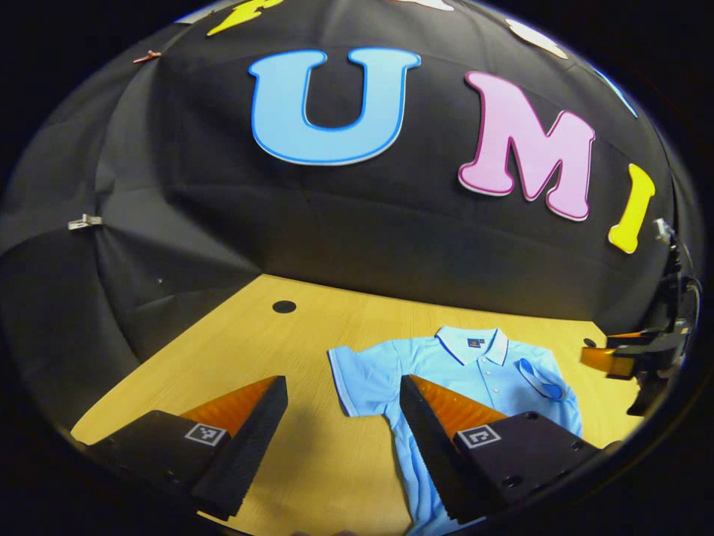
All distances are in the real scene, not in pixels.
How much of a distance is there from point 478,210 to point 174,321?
2.567 feet

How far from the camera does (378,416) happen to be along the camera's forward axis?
0.268 m

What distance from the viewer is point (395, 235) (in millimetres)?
464

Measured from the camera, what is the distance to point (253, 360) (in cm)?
32.6

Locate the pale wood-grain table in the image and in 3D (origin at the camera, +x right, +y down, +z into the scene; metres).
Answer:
[221,350], at (-0.224, 0.153, 0.330)

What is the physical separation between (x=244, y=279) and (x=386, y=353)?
0.415 m

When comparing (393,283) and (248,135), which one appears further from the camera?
(393,283)

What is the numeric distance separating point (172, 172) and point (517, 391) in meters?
0.897

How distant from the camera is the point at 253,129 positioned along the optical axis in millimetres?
358

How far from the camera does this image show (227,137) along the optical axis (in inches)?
14.58

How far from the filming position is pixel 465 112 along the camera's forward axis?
0.996ft

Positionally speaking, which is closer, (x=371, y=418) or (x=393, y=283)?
(x=371, y=418)

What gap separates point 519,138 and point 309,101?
1.285 ft

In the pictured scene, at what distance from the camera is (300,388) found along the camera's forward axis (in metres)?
0.296

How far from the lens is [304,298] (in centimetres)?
52.3

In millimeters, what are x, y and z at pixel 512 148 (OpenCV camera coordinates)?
(287, -252, 320)

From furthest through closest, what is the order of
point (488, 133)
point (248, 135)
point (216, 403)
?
point (248, 135) → point (488, 133) → point (216, 403)

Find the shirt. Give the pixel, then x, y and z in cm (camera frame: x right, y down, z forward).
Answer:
(459, 368), at (18.8, 20.7, 37.6)

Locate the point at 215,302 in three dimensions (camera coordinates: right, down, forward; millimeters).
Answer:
(-378, 103, 558)
